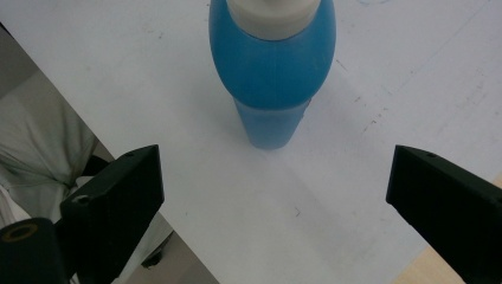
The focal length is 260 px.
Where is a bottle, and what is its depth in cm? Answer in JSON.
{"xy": [272, 65], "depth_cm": 9.4}
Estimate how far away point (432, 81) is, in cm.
25.4
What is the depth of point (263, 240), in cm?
24.5
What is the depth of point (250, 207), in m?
0.249
